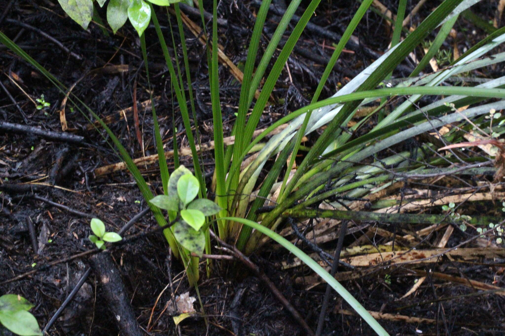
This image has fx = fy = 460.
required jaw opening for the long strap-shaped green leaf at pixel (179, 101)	1.3 centimetres
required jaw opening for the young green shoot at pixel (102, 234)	4.2 centimetres
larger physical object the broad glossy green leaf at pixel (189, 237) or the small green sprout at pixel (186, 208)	the small green sprout
